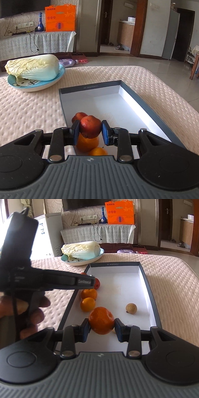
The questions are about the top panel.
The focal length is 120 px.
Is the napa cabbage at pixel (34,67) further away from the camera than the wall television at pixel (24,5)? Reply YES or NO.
NO.
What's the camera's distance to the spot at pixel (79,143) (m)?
0.176 m.
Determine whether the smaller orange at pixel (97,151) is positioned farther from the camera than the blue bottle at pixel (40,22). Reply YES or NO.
NO.
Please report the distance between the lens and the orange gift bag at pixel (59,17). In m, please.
1.202 m.
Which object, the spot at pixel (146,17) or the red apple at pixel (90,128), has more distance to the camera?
The spot at pixel (146,17).
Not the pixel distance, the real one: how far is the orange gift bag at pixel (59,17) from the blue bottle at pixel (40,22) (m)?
0.411 m.
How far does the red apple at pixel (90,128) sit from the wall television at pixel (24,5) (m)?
2.083 m.
